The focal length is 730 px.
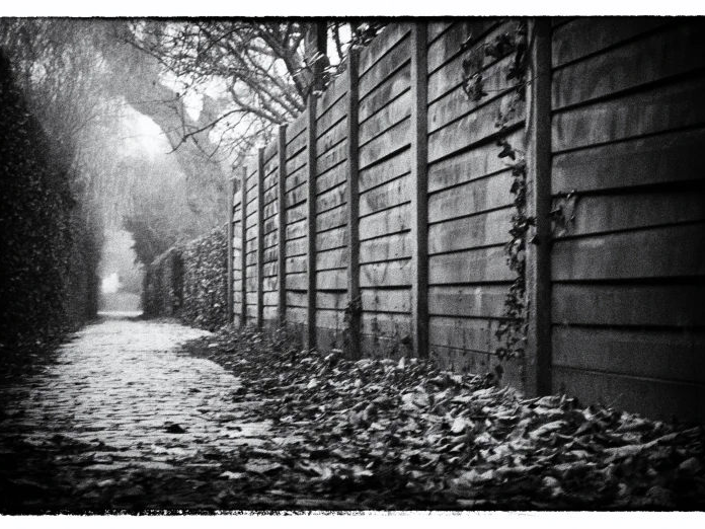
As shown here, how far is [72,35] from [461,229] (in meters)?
2.85

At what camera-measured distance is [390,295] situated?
561cm

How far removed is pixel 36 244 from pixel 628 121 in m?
7.77

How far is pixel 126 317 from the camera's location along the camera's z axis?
23.5 meters

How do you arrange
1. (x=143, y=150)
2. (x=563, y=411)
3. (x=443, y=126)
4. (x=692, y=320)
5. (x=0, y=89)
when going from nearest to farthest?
(x=692, y=320) < (x=563, y=411) < (x=443, y=126) < (x=0, y=89) < (x=143, y=150)

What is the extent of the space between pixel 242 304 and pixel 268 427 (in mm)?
7675

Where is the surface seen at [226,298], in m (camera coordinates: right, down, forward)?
(-2.48, 0.67, 14.31)

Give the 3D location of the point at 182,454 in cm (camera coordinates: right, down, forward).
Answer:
(-84, 94, 359)

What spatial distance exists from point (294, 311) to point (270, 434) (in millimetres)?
4425

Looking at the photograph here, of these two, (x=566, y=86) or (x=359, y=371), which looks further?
(x=359, y=371)

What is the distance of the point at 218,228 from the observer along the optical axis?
1587 cm

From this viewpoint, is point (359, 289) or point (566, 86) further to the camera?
point (359, 289)

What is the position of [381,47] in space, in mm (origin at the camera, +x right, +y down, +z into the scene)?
(230, -1734, 5815)

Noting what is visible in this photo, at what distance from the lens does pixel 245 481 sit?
310 cm

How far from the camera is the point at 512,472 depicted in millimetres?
2954

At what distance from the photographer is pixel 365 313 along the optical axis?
620cm

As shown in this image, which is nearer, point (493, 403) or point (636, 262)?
point (636, 262)

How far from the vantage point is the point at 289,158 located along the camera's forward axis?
9070 millimetres

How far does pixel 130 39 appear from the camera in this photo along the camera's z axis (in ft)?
17.5

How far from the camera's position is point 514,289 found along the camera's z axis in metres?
3.81

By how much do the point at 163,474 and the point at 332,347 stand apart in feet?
12.3

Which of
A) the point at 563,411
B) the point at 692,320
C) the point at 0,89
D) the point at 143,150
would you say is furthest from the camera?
the point at 143,150

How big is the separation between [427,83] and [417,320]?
63.7 inches
